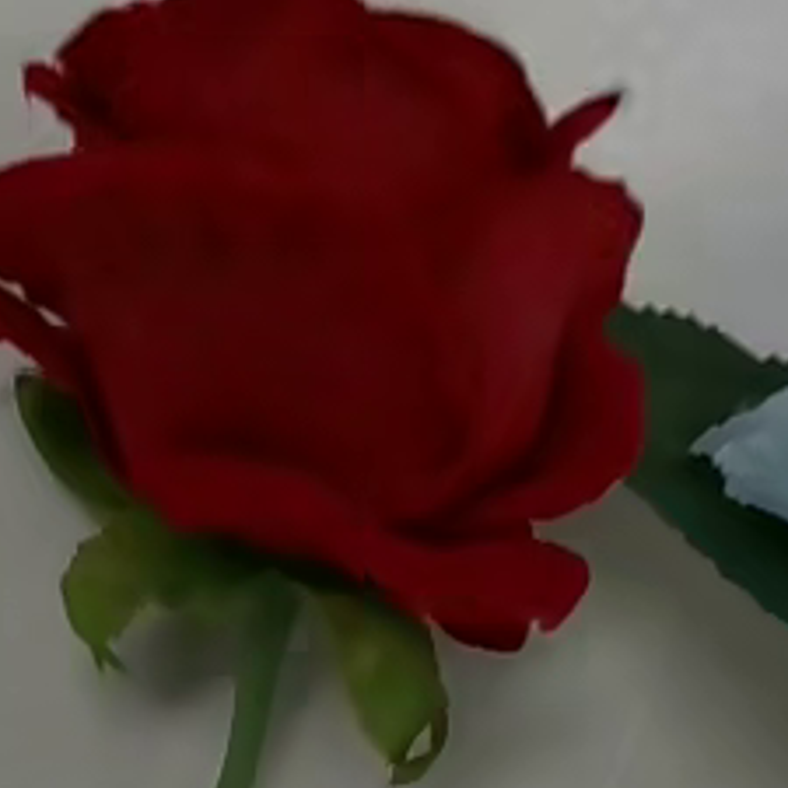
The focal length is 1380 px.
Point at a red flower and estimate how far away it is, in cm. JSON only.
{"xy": [281, 257], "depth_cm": 14.3}
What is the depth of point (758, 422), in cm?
18.8
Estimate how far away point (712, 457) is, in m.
0.202
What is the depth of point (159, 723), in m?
0.195
